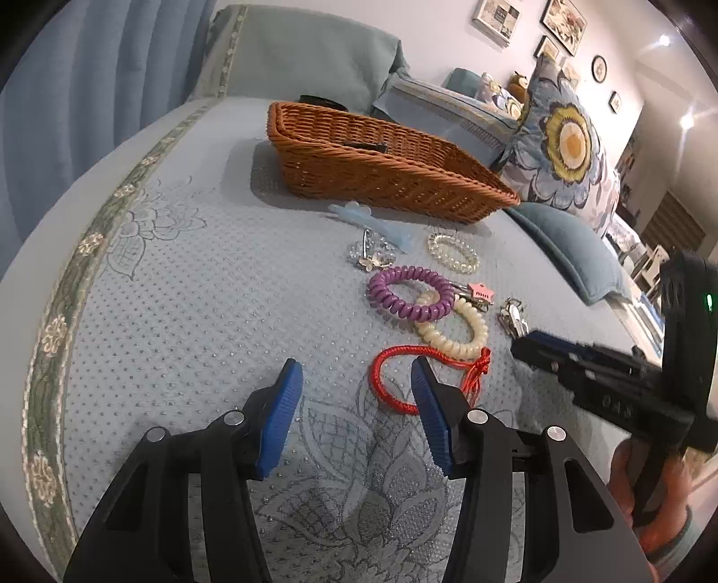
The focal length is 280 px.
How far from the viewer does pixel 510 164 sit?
0.455 m

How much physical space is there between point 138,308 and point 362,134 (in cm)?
34.5

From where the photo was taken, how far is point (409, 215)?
0.277m

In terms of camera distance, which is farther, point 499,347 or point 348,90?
point 348,90

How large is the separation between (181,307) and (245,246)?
64mm

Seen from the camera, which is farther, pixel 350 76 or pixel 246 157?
pixel 350 76

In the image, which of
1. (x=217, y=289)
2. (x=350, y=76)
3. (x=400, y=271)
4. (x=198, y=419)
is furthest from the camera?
(x=350, y=76)

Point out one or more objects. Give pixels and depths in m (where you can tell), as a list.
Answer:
- cream coil band [453, 328]
- pink star clip [478, 294]: 0.200 m
- clear bead bracelet [453, 251]
- wicker basket [382, 166]: 0.203 m
- blue curtain [90, 90]
- blue clip [373, 222]: 0.227 m

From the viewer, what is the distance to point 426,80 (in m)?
1.102

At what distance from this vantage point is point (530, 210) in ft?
1.528

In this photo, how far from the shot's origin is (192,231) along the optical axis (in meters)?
0.170

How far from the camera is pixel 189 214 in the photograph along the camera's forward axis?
0.182 metres

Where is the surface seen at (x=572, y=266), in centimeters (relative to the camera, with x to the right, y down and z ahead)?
(38.5, -5.4, 38.5)

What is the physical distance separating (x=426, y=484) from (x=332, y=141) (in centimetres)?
37.9

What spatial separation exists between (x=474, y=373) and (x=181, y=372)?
16.2 centimetres

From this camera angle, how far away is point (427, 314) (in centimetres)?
15.8

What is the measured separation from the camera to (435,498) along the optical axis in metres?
0.101

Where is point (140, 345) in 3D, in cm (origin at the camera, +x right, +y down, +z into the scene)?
(-11.1, 2.5, 10.6)
